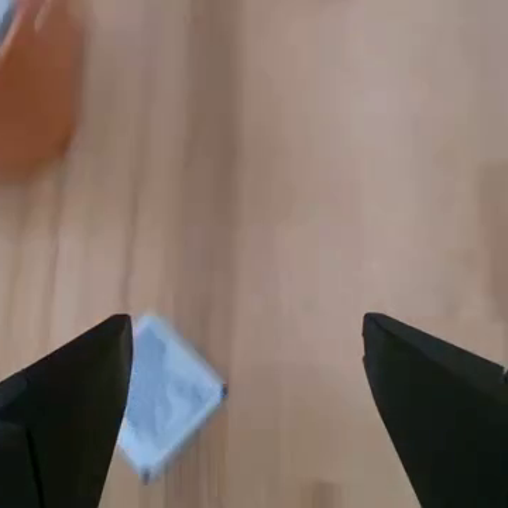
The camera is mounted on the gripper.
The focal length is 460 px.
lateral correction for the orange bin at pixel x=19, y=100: left
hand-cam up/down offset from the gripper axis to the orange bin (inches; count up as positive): +2
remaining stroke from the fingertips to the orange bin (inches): 4
